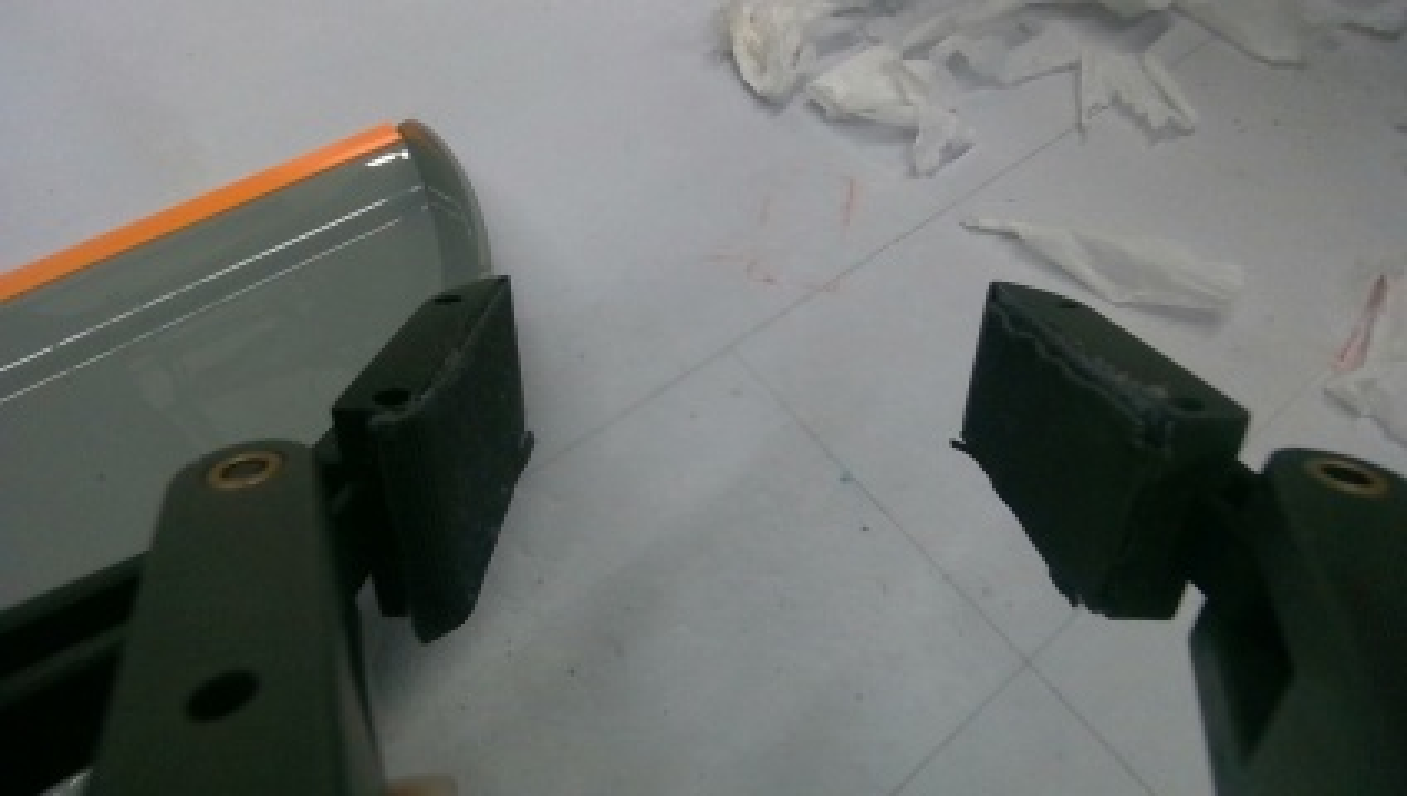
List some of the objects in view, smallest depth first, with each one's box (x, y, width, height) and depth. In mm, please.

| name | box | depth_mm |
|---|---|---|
| crumpled white tissue | [1324, 255, 83, 189] | 174 |
| crumpled white tissue | [962, 219, 282, 93] | 189 |
| crumpled white tissue | [806, 46, 166, 130] | 222 |
| crumpled white tissue | [1078, 46, 120, 87] | 226 |
| crumpled white tissue | [929, 23, 153, 63] | 235 |

